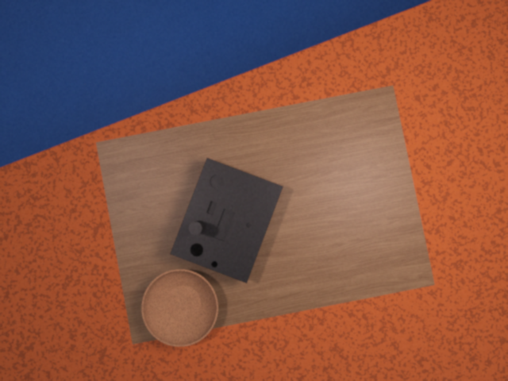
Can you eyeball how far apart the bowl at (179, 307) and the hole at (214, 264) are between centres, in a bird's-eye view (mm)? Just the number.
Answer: 100
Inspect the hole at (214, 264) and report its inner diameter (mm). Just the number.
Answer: 11
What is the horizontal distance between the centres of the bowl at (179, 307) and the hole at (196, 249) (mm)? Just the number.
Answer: 108
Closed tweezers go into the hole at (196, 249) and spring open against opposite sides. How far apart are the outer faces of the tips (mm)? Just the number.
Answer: 23
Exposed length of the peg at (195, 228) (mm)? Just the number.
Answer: 51
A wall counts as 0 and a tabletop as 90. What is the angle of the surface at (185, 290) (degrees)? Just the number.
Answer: 89
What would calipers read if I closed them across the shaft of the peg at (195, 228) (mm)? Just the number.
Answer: 22
